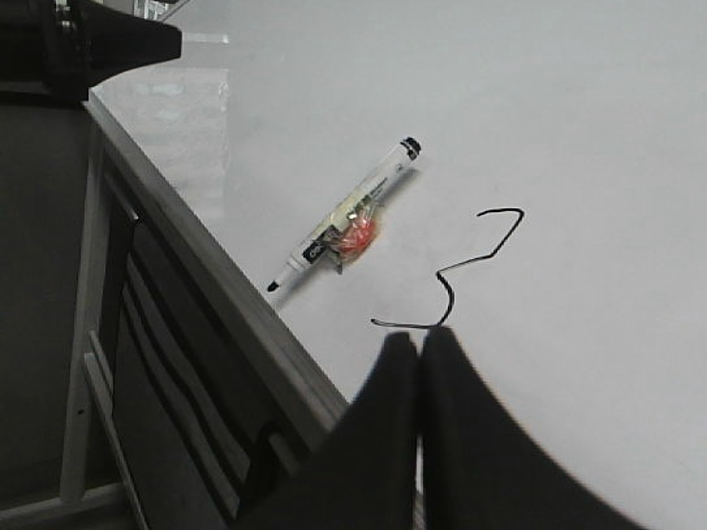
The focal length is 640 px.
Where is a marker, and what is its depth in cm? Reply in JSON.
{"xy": [395, 164], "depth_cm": 42.7}
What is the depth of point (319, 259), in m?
0.436
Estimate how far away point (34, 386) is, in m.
1.021
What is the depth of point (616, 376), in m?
0.298
